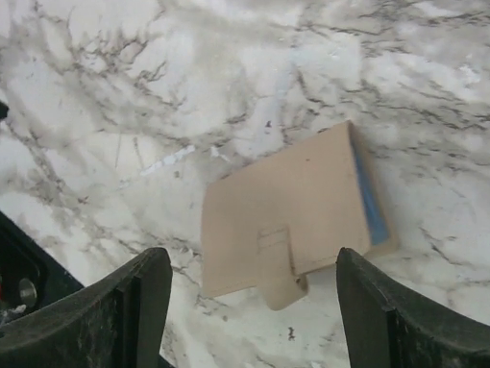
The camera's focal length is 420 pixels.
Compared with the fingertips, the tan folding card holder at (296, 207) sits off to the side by 0.02 meters right.
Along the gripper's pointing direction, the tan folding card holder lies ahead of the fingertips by 0.06 meters.
